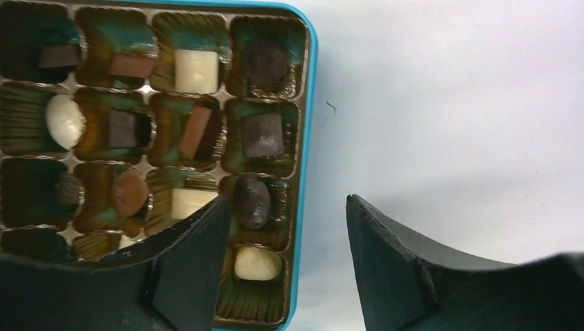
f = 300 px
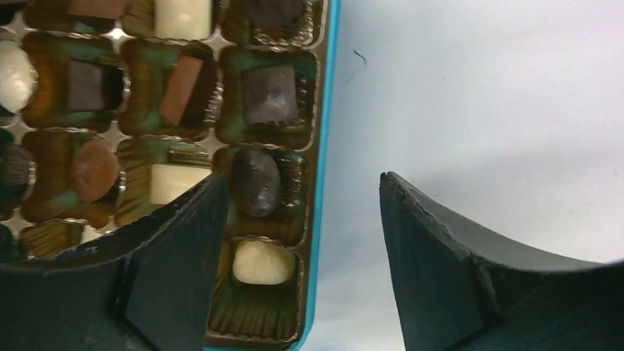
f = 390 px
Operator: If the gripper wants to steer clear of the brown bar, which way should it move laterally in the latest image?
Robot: right
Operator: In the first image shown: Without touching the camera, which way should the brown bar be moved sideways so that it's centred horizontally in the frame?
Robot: right
